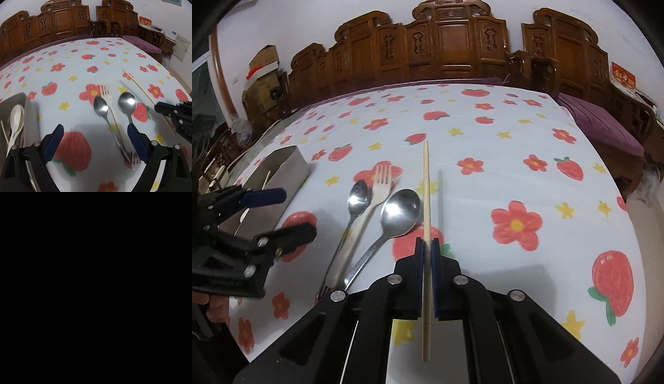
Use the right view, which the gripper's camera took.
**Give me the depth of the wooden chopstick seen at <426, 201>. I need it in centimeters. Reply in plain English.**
15.3 cm from the camera.

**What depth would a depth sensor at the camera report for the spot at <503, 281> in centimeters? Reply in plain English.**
About 13.0 cm.

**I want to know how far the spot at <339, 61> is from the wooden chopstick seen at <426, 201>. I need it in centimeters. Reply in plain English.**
Roughly 164.9 cm.

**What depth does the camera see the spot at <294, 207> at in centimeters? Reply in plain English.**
It's roughly 22.3 cm from the lens.

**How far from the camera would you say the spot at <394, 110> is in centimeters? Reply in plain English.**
39.9 cm, roughly.

